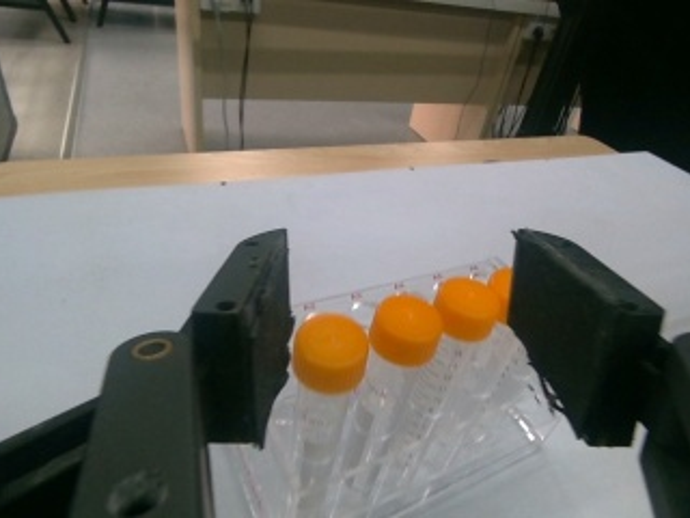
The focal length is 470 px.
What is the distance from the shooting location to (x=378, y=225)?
0.404m

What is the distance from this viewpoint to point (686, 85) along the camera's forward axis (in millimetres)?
1138

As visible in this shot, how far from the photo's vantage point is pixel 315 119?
236.1 cm

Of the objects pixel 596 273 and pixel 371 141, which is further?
pixel 371 141

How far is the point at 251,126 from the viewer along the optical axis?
2.181 m

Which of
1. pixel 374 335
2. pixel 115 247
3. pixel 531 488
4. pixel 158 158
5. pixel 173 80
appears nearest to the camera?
pixel 374 335

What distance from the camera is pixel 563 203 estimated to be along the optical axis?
0.488 metres

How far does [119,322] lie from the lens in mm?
279

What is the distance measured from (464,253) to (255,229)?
0.565 feet

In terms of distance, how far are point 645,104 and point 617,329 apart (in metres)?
1.488

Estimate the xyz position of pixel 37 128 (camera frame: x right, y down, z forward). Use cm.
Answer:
(-126.8, -53.9, 194.3)

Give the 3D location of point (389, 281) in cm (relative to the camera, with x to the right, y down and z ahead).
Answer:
(3.3, 1.7, 34.6)

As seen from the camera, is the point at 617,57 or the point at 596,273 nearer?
the point at 596,273

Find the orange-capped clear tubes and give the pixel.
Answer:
[328,357]

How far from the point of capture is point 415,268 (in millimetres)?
363

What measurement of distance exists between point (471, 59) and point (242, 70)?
32.60 inches

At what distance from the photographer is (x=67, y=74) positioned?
2.469 meters

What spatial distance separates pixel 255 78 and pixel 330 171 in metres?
1.148
